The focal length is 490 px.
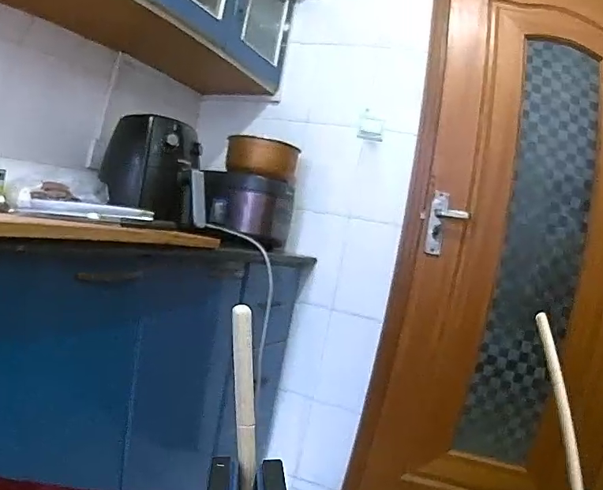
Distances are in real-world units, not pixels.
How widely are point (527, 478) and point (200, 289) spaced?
1.102 m

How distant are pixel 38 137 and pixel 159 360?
0.667m

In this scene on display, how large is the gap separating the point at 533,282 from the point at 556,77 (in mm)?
630

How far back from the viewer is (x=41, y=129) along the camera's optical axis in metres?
1.102

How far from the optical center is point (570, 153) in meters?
1.267

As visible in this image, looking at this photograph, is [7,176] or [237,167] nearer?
[7,176]

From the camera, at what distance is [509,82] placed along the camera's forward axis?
1308mm

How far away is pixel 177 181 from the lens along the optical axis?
3.769 ft

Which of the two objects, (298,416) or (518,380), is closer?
(518,380)

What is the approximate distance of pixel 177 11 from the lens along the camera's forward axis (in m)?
1.060

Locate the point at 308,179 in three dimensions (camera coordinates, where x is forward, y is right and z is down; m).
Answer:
(1.583, 0.026, -0.214)

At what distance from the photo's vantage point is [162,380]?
0.933m

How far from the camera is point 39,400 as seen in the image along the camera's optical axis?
2.057 feet

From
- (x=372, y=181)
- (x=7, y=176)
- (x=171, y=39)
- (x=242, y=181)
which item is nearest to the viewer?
(x=7, y=176)

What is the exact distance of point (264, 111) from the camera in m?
1.649

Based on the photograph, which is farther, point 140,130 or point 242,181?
point 242,181

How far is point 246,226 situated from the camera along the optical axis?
1371mm

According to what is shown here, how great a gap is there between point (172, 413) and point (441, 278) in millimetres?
808

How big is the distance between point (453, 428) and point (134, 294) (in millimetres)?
993

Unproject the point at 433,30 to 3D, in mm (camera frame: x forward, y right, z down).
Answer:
(1418, 426, -699)

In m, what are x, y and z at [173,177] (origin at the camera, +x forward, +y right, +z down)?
(1.142, -0.302, -0.168)

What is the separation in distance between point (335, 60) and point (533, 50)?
2.126 ft

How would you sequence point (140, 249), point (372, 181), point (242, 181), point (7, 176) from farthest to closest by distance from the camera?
1. point (372, 181)
2. point (242, 181)
3. point (7, 176)
4. point (140, 249)
